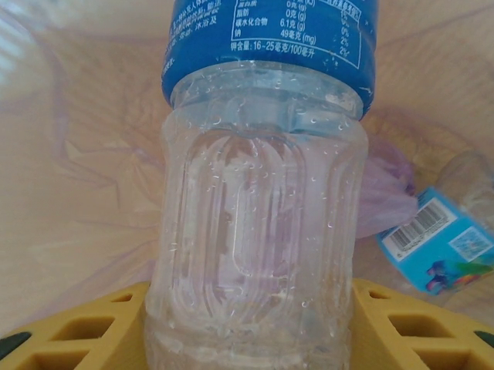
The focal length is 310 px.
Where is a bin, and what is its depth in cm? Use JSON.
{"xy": [85, 109], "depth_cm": 30.7}
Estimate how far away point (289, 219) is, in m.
0.07
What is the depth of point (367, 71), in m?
0.08
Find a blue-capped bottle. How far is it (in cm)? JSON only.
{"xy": [268, 79], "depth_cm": 7.1}
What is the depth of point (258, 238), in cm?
7.0
